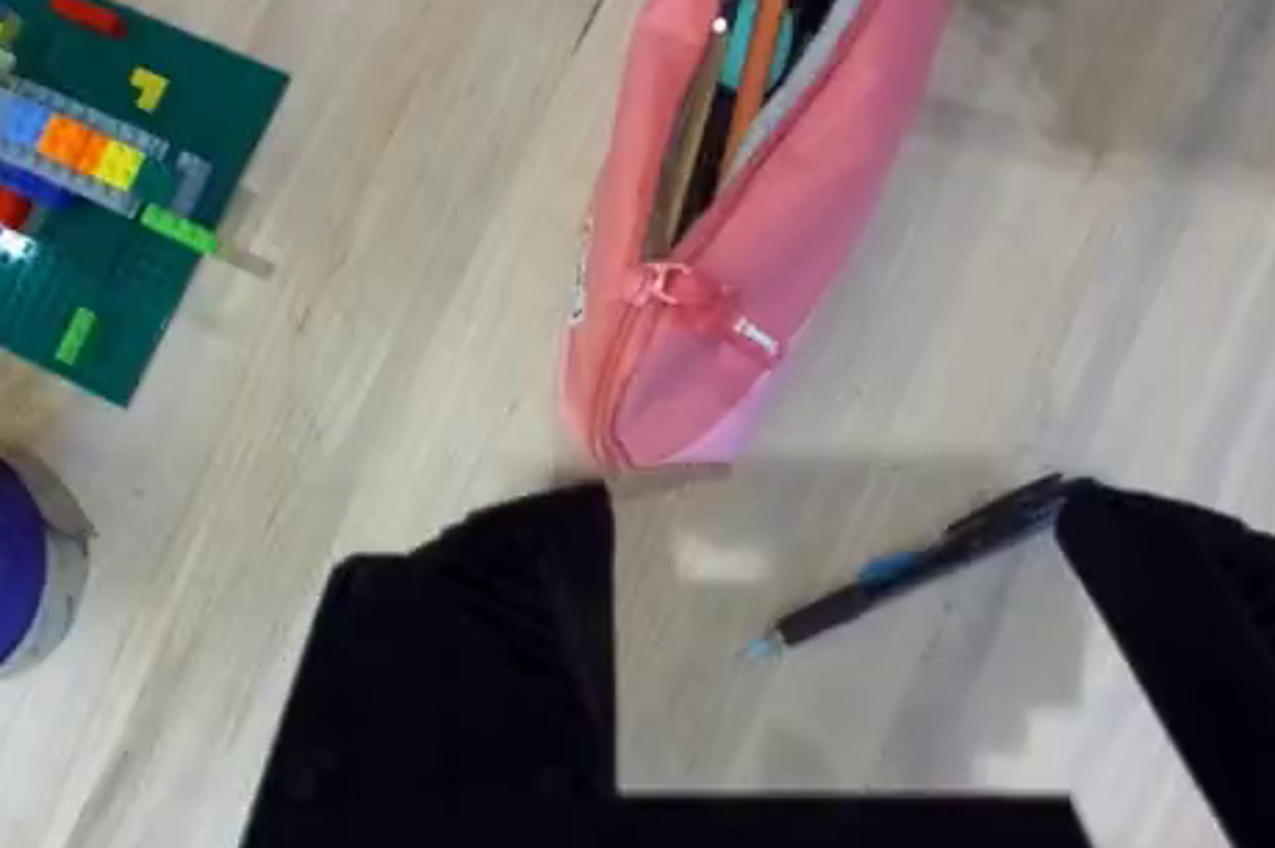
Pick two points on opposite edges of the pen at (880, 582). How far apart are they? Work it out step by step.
True size ~ 13.8 cm
Edges: (745, 650), (1077, 484)
Apparent size = sqrt((1077 - 745)**2 + (650 - 484)**2) = 371 px
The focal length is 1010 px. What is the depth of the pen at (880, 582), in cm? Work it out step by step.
Distance = focal length * true size / apparent size = 1010 * 13.8 / 371 = 37.6 cm
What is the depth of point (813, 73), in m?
0.343
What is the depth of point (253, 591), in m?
0.417
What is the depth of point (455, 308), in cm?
42.0
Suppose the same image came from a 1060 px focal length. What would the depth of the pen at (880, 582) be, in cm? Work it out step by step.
Distance = focal length * true size / apparent size = 1060 * 13.8 / 371 = 39.4 cm
